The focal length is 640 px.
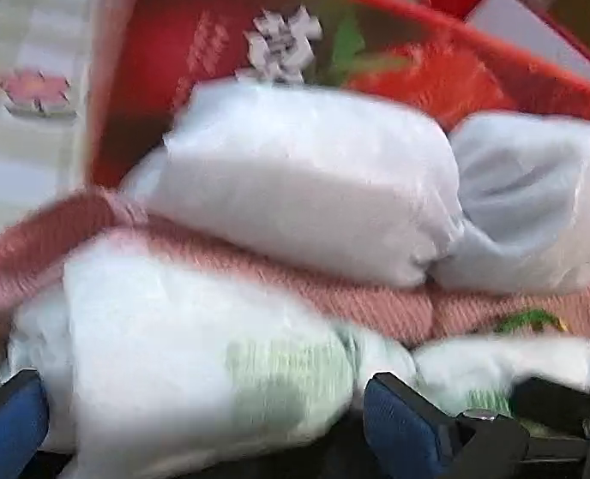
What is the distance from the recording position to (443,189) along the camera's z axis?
8.70 inches

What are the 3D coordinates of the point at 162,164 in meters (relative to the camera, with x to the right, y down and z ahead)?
(-0.042, -0.024, 0.199)

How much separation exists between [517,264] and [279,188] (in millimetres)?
100

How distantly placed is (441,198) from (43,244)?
14.1 centimetres

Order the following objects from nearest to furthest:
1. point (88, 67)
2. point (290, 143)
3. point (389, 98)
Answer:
point (290, 143) → point (389, 98) → point (88, 67)

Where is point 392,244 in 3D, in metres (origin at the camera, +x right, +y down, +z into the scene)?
(0.033, 0.002, 0.216)

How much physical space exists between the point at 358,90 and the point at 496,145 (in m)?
0.064

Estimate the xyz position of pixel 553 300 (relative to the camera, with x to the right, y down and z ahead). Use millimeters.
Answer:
(117, 27, 269)

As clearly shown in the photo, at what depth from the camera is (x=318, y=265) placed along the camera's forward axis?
0.217m

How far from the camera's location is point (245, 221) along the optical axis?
20.5 centimetres

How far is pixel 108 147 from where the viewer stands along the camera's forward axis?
0.258 metres

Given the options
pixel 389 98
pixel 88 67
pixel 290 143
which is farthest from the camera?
pixel 88 67

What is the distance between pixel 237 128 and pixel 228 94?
16mm

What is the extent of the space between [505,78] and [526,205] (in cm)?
7.4

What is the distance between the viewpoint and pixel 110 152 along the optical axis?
0.259 meters

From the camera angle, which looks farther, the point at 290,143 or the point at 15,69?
the point at 15,69

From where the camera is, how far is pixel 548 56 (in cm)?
40.7

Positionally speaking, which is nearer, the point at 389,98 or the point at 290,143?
the point at 290,143

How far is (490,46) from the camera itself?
0.852ft

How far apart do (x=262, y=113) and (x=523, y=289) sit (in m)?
0.130

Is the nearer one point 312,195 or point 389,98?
point 312,195

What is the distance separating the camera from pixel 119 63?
9.19 inches

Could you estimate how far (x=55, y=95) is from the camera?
12.83 inches
